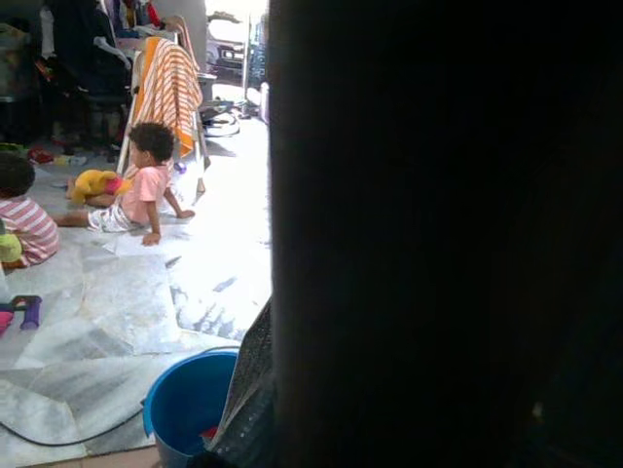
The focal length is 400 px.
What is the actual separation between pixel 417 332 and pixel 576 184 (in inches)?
1.37

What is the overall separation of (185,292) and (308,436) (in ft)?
4.796

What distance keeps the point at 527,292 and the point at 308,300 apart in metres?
0.037

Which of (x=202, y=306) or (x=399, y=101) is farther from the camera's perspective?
(x=202, y=306)

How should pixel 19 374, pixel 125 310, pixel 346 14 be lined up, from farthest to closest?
pixel 125 310 → pixel 19 374 → pixel 346 14

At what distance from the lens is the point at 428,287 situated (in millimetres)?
66

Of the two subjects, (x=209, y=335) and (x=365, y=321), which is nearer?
(x=365, y=321)

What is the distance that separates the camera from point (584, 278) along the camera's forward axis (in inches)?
2.58

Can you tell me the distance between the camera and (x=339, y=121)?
0.063 metres

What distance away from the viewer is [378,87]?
6.1 cm

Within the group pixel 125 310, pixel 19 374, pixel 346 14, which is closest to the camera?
pixel 346 14

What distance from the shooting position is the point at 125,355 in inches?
45.37

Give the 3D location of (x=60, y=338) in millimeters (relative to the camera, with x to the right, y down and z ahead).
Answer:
(-747, 326, 1180)

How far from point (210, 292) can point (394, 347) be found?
4.801ft

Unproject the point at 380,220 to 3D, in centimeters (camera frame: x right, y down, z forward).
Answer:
(1.1, -0.1, 6.4)

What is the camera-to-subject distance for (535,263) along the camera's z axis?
0.211 feet

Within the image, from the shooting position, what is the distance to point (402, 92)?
0.060 meters

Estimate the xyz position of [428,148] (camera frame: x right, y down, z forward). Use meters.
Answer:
(0.018, -0.013, 0.061)

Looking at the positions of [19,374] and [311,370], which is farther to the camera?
[19,374]

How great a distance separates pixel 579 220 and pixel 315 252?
43mm

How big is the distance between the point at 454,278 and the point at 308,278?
0.024 metres

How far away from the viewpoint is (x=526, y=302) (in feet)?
0.216

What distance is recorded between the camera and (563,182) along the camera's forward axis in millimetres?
62
